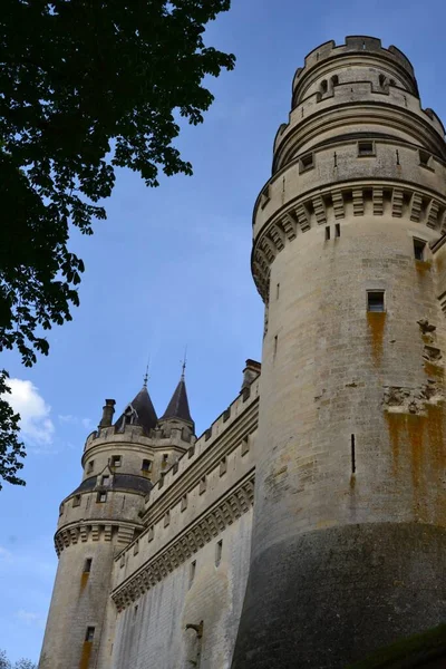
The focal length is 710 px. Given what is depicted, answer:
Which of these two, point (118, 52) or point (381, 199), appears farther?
point (381, 199)

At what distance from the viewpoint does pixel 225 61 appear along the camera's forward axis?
1005cm

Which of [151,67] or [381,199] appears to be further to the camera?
[381,199]

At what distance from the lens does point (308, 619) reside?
12133mm

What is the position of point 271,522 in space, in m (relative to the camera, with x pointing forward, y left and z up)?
(14.38, -0.98, -3.80)

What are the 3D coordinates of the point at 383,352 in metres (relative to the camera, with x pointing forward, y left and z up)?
(14.82, -3.33, -0.38)

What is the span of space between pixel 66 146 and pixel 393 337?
8.39 meters

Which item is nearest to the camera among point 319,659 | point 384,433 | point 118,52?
point 118,52

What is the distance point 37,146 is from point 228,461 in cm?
1473

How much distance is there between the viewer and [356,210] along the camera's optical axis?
17.1 meters

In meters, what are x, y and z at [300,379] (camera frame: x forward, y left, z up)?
(15.57, -1.70, -0.99)

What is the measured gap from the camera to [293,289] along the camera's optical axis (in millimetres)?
17219

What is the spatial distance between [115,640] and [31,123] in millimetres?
25625

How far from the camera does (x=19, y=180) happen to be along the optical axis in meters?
9.01

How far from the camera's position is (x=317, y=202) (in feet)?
57.4

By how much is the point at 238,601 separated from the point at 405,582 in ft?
25.3

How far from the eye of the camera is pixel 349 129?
64.0ft

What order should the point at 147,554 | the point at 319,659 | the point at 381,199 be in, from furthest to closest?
1. the point at 147,554
2. the point at 381,199
3. the point at 319,659

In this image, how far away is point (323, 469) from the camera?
45.4 ft

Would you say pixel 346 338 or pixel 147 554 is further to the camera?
pixel 147 554

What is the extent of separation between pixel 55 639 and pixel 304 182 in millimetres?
22694

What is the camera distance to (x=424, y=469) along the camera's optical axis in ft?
43.7

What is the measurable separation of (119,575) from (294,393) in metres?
18.4
